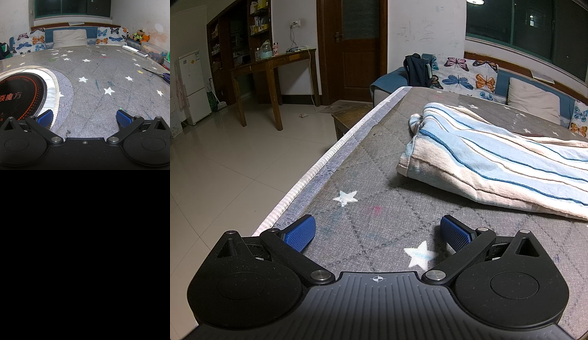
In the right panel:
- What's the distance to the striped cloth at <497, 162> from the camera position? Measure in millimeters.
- 224 millimeters
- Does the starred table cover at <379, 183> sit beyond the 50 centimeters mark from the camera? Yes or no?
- no
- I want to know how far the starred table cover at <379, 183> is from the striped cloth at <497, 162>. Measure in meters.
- 0.157 meters
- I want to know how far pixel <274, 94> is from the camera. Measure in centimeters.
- 188.1 centimeters
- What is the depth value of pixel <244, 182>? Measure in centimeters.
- 133.5 centimeters
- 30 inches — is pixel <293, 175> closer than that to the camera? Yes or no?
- no
